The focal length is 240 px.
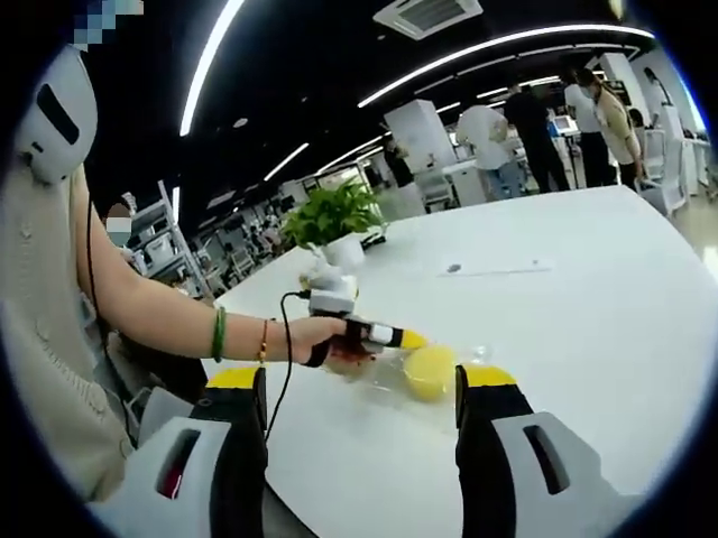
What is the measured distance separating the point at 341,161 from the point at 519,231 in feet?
17.13

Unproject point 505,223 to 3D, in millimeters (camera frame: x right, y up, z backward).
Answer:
(489, 141, -681)

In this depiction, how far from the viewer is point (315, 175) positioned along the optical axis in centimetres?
521.3

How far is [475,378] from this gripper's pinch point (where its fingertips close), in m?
0.06

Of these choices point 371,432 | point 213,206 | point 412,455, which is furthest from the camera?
point 213,206

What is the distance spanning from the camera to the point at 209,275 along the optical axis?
15.581 feet

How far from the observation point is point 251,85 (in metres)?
2.10

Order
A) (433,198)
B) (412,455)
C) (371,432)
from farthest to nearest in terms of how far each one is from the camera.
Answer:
(433,198) → (371,432) → (412,455)

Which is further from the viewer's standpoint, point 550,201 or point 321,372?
point 550,201

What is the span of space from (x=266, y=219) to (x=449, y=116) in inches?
207.78

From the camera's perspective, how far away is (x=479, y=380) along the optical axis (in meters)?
0.07

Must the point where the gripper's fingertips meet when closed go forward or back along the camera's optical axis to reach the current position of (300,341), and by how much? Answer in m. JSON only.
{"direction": "forward", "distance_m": 0.167}

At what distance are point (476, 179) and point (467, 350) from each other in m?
3.10

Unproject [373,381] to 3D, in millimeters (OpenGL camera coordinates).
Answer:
(21, -191, -356)

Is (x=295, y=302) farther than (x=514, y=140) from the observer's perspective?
No

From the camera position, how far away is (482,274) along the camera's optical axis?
496 millimetres

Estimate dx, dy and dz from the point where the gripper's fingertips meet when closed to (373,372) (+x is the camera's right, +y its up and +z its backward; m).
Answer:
(0.011, -0.129, -0.249)

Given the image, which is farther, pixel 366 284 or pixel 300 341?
pixel 366 284

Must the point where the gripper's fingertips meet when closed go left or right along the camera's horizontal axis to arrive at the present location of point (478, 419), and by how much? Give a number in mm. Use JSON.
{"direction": "right", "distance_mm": 26}

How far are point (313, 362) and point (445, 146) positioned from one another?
5448mm

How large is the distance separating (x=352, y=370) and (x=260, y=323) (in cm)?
20.0

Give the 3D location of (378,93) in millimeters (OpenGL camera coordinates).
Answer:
(338, 3163, -3506)

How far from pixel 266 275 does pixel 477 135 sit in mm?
2407

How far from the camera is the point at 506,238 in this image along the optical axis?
59.2 centimetres

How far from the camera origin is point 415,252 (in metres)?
0.79

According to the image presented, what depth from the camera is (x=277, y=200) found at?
5.30 m

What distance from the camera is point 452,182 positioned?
9.976 feet
